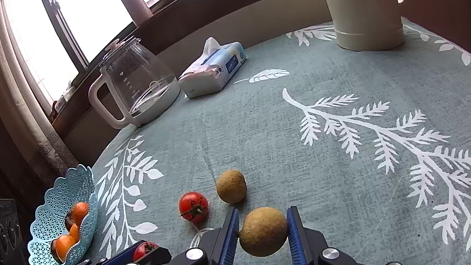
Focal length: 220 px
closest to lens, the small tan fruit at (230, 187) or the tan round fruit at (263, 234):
The tan round fruit.
